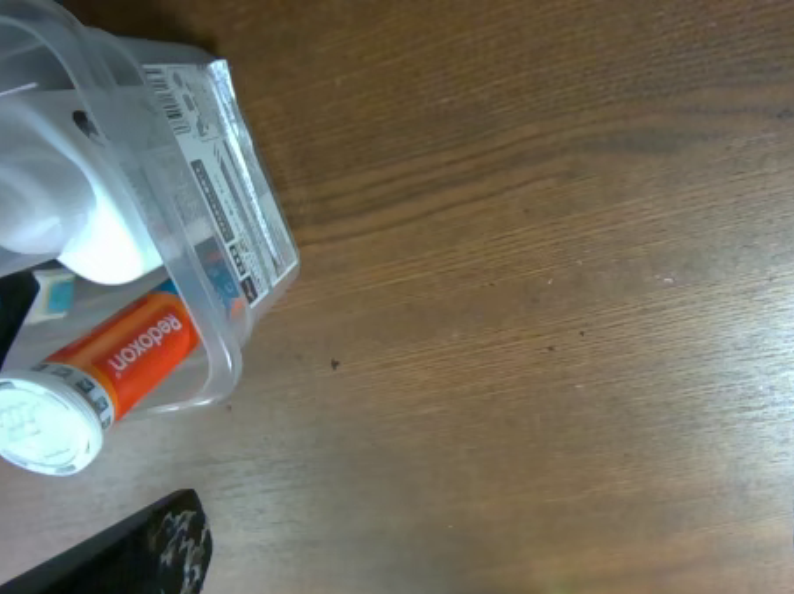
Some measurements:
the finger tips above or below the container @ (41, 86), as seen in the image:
below
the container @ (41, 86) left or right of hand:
left
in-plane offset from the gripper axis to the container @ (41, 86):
14.3 centimetres to the left, 6.2 centimetres up
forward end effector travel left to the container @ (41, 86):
12.4 centimetres
